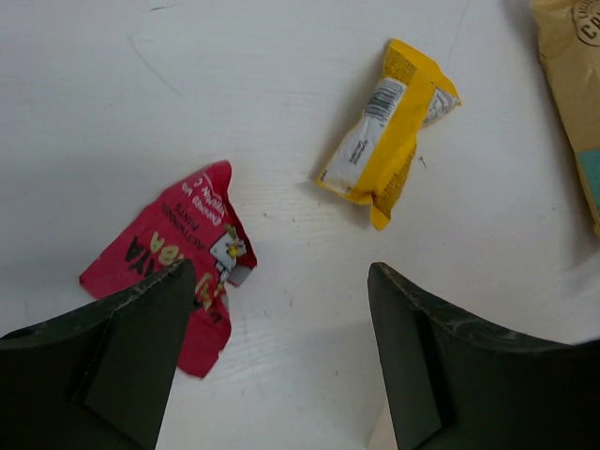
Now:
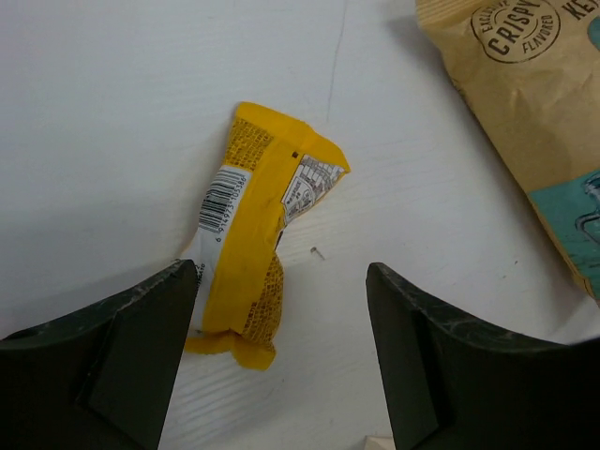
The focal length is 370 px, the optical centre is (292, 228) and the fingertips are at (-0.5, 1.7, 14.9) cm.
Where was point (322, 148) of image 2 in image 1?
[445, 84]
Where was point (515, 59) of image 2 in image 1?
[598, 43]
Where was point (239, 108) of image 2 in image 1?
[392, 42]
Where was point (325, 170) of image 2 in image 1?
[449, 97]
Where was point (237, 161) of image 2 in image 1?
[397, 76]
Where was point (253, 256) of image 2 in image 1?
[404, 141]
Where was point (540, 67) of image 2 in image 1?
out of view
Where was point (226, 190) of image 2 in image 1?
[390, 94]
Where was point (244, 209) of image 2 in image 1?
[401, 108]
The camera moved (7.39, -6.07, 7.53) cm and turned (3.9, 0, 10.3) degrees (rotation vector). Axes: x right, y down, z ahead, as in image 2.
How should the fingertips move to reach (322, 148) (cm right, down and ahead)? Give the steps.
Match in image 1: (445, 84)
Lens distortion: small
With the camera's turn undone = (445, 84) rotated by (-3.9, 0, -10.3) degrees = (416, 88)
Shift in x = 416 − 322 = 94 px
Pixels from centre = 416 − 292 = 124 px
Depth = (focal length × move right − pixels from centre × move ahead) / shift = (370 × 7.39 − 124 × 7.53) / 94 = (2734.3 − 933.72) / 94 = 1800.58 / 94 = 19.2 cm
Right of the camera = (x − centre x) × depth / focal length = (322 − 292) × 19.2 / 370 = 1.6 cm
Down from the camera = (y − centre y) × depth / focal length = (148 − 228) × 19.2 / 370 = -4.2 cm
Offset = (right, down, depth) − fingertips = (1.6, -4.2, 19.2) − (-0.5, 1.7, 14.9) = (2.1, -5.9, 4.3) cm
Between the fingers? no
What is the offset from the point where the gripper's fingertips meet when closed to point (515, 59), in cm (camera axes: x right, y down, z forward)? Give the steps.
Match in image 1: (598, 43)
Lens distortion: small
With the camera's turn undone = (598, 43) rotated by (-3.9, 0, -10.3) degrees = (553, 24)
Shift in x = 553 − 515 = 38 px
Pixels from centre = 553 − 292 = 261 px
Depth = (focal length × move right − pixels from centre × move ahead) / shift = (370 × 7.39 − 261 × 7.53) / 38 = (2734.3 − 1965.33) / 38 = 768.97 / 38 = 20.2 cm
Right of the camera ≈ 12.3 cm
Down from the camera ≈ -9.4 cm
Offset = (right, down, depth) − fingertips = (12.3, -9.4, 20.2) − (-0.5, 1.7, 14.9) = (12.8, -11.1, 5.3) cm
Between the fingers? no
